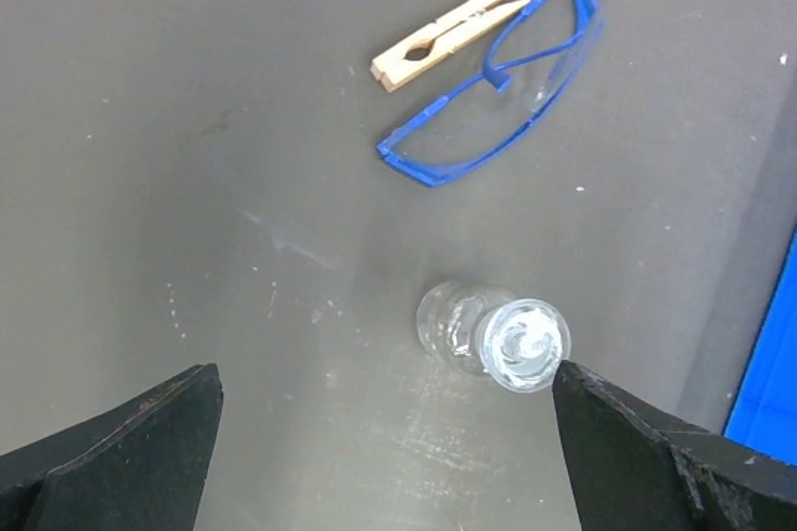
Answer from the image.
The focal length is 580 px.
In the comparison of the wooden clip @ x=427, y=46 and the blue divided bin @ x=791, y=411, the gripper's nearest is the wooden clip.
